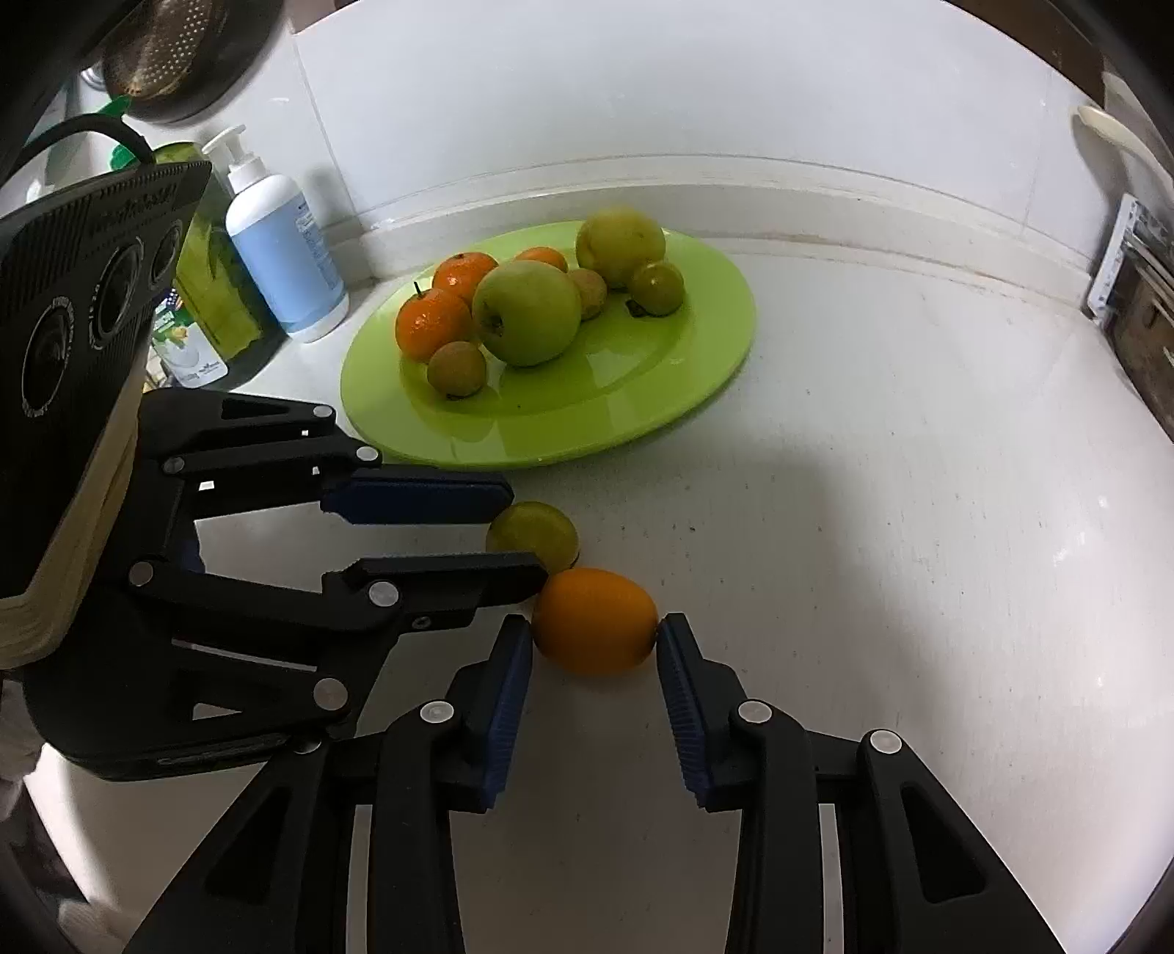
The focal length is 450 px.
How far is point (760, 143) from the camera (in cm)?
22.7
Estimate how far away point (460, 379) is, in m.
0.192
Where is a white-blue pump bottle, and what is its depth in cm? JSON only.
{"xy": [271, 223], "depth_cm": 19.7}
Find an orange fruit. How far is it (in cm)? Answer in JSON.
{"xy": [593, 617], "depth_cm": 11.6}
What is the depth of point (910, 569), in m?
0.136
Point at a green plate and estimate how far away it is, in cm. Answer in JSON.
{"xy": [629, 376], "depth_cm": 19.5}
